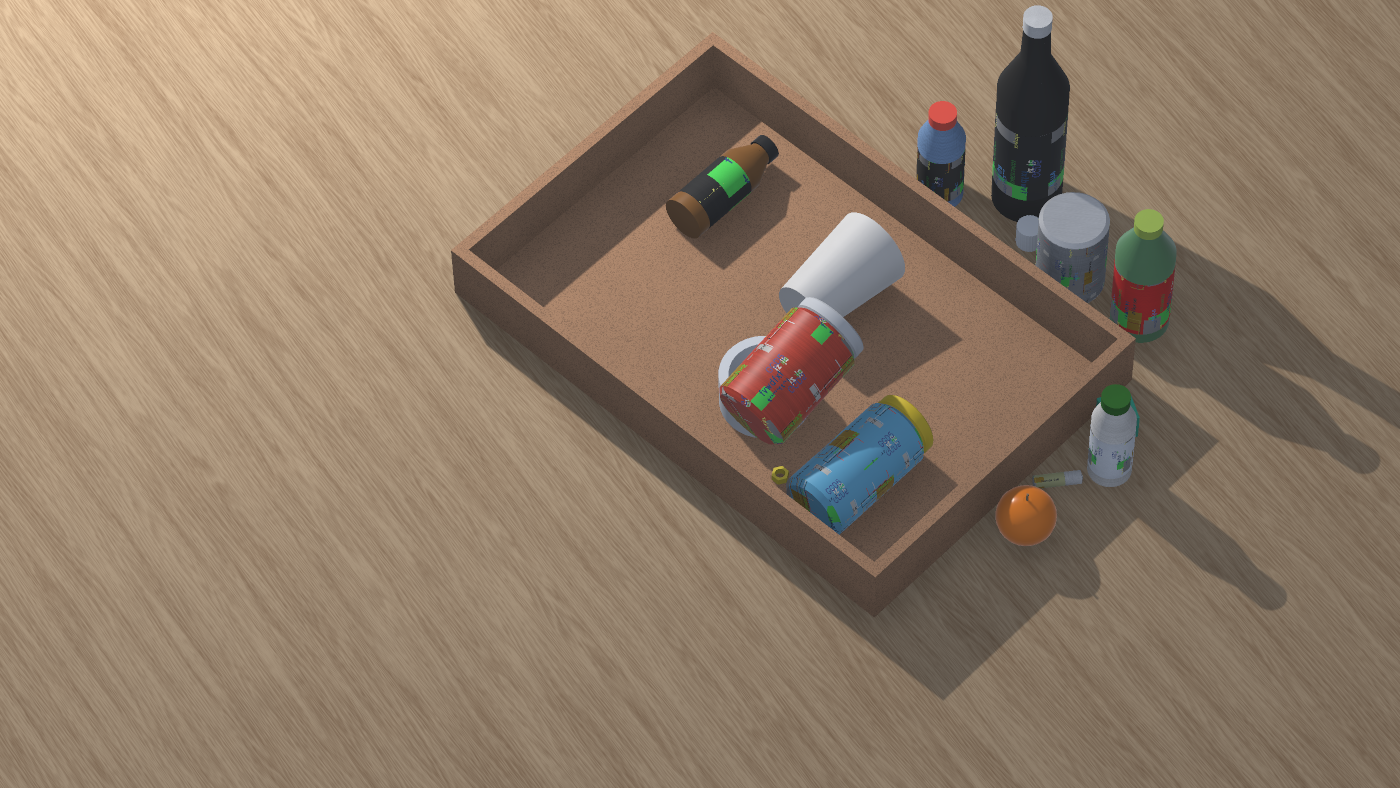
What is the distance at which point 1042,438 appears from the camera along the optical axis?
5.118m

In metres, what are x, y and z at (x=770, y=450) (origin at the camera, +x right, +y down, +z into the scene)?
(0.073, 0.058, 5.168)

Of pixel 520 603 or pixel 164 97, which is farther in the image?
pixel 164 97

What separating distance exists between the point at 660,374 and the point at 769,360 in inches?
7.64

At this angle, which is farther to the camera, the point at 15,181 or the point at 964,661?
the point at 15,181

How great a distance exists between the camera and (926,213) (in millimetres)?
5279

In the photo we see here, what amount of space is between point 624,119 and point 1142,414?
64.0 centimetres

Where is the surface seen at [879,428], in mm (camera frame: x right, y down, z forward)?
(183, 35, 5088)

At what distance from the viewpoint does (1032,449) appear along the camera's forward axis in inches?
201.36

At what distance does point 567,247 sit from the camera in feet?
17.459

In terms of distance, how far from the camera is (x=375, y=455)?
517.5 centimetres

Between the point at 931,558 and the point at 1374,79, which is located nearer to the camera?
the point at 931,558

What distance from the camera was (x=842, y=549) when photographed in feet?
16.438

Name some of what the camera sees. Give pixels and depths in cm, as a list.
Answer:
- bottle (1112, 438): 506.7 cm
- jar (791, 371): 506.1 cm

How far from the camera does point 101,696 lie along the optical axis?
501.2 cm

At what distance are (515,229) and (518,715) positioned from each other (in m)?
0.576

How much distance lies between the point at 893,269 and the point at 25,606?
966 millimetres

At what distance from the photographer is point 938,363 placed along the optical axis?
17.151 ft
